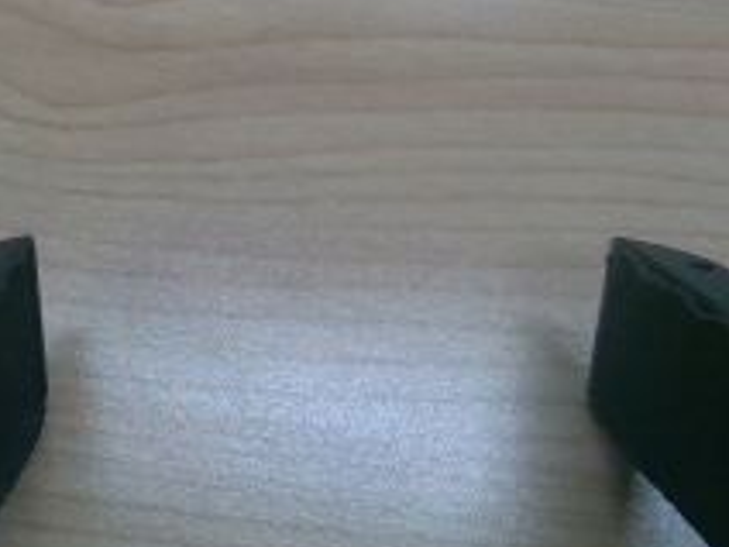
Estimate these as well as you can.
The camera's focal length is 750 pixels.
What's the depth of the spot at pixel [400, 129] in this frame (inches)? 5.1 inches
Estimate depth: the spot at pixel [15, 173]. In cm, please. 11.5 centimetres
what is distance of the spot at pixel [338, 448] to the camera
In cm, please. 10.4 centimetres
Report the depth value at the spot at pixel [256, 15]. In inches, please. 5.4 inches
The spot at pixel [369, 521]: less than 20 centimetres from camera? Yes
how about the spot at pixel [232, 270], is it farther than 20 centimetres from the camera No
